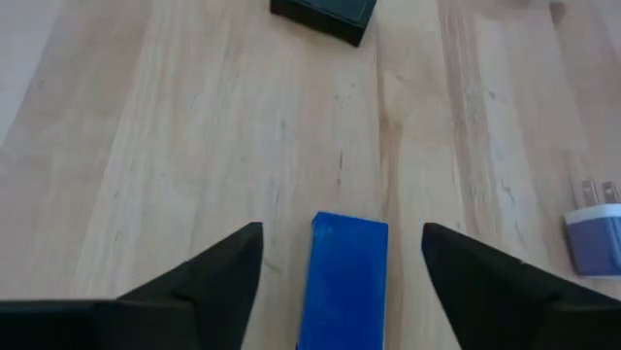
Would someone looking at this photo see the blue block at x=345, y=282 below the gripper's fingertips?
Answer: Yes.
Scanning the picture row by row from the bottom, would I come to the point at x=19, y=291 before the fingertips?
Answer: Yes.
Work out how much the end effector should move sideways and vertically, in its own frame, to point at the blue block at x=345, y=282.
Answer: 0.4 cm right; 3.1 cm down.
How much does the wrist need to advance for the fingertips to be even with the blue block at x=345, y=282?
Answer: 1.4 cm forward.
